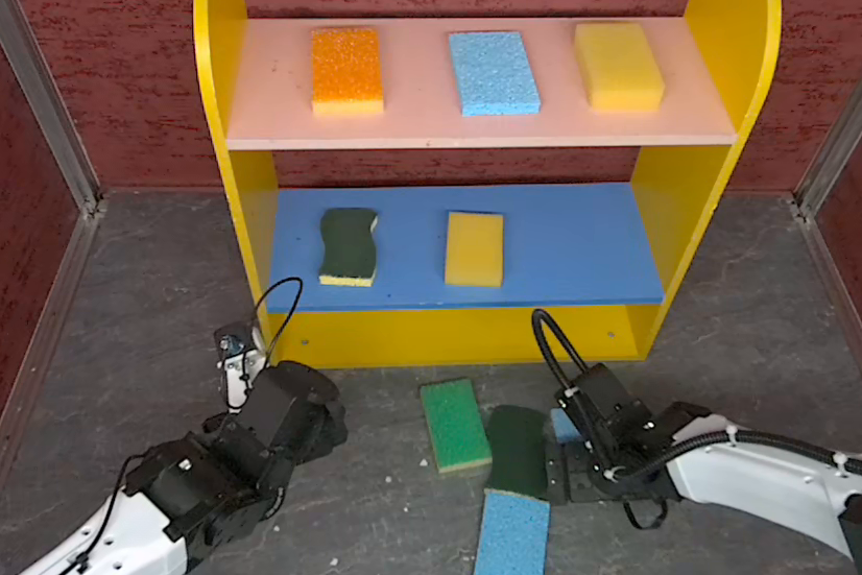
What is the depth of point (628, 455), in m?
0.68
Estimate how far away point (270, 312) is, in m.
0.93
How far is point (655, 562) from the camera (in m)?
0.87
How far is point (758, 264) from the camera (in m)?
1.15
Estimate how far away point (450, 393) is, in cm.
98.6
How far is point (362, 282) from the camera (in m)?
0.93
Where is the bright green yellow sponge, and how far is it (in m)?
(460, 435), 0.950 m
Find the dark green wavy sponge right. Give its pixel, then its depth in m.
(517, 434), 0.958 m
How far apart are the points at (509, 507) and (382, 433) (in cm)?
18.7
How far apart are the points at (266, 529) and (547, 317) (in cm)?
41.3
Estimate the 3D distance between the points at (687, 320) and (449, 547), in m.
0.48
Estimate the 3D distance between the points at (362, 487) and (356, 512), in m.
0.03
